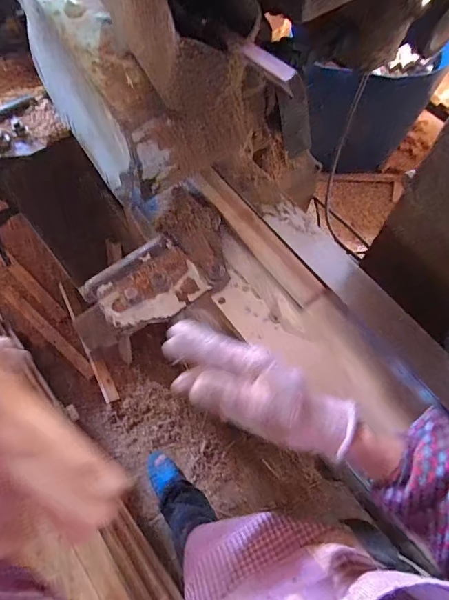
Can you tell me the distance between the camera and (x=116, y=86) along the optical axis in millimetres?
482

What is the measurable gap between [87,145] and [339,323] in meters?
0.469

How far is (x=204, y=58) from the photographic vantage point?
0.407 m

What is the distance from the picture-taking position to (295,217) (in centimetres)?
62.1

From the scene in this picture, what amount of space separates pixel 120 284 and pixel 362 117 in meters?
1.795

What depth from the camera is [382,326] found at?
21.83 inches

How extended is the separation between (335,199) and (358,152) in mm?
329

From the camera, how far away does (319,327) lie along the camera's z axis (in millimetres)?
568

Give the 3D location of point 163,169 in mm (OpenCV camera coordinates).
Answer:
(-84, -179, 533)

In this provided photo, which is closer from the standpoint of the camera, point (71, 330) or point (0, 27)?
point (0, 27)

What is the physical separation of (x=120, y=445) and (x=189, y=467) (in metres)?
0.240

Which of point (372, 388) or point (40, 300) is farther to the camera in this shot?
point (40, 300)

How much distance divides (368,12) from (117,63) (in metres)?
0.484

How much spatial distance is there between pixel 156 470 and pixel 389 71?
6.158 feet

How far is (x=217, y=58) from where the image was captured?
0.413 m

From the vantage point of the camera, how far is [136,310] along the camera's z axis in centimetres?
55.0

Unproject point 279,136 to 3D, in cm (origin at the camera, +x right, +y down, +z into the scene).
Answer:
(12.7, -37.9, 90.4)

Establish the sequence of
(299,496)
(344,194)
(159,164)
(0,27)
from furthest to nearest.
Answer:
1. (344,194)
2. (299,496)
3. (0,27)
4. (159,164)

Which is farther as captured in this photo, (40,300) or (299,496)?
(40,300)

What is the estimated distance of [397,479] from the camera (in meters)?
0.324

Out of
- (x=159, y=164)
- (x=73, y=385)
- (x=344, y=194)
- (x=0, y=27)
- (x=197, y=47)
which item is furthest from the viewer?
(x=344, y=194)

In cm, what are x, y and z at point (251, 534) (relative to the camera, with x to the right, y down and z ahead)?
(4.6, 39.4, 65.2)

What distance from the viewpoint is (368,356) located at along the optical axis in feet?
1.819
